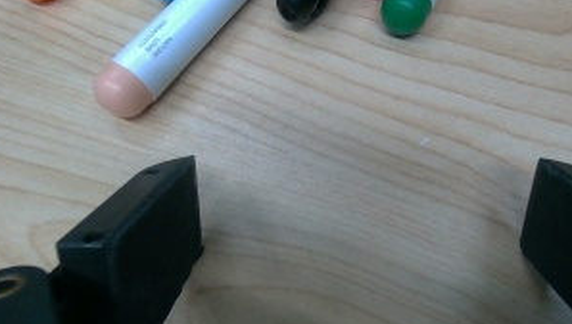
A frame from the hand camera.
> From where this photo was taken, how far away is pixel [327, 104]? Measure in centimetres. Tell me briefly.
Depth: 12.2 centimetres.
> Depth reading at the marker caps seen at [407, 6]? Measure in centimetres. Tell me briefly.
The marker caps seen at [407, 6] sits about 12.2 centimetres away.
> Depth to pixel [308, 198], please. Measure in centimetres. Tell me briefly.
Looks like 10.9 centimetres.
> From this vantage point, how far off is pixel [373, 169]? Measure in centimetres. Tell me briefly.
It's about 11.1 centimetres away.
